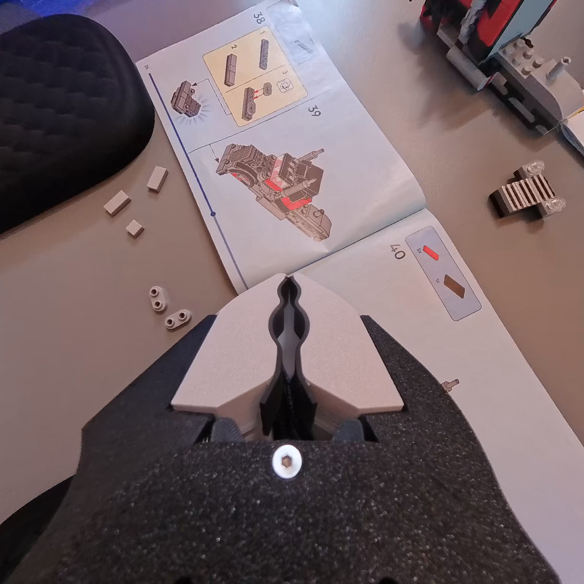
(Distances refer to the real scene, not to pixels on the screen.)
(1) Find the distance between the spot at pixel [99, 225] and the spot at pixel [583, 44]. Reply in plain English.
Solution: Straight-line distance, the spot at pixel [99, 225] to the spot at pixel [583, 44]: 13.5 in.
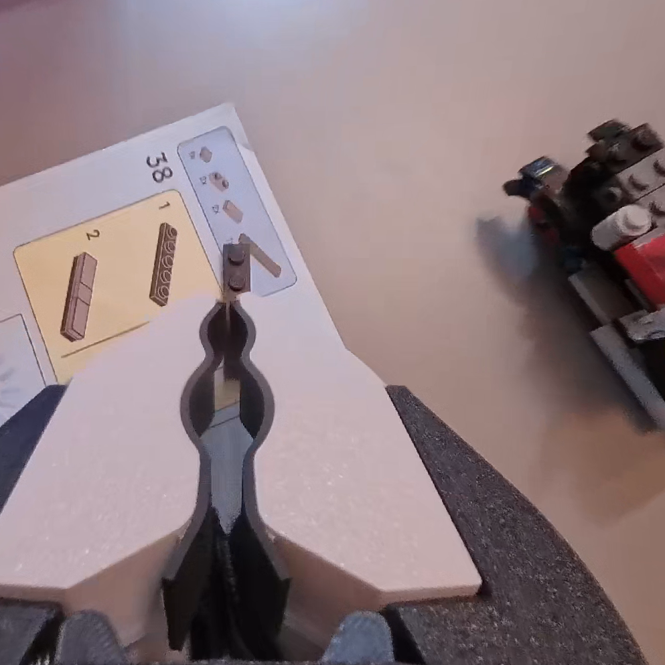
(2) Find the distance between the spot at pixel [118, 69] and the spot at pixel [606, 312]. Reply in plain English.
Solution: Straight-line distance, the spot at pixel [118, 69] to the spot at pixel [606, 312]: 6.5 in.
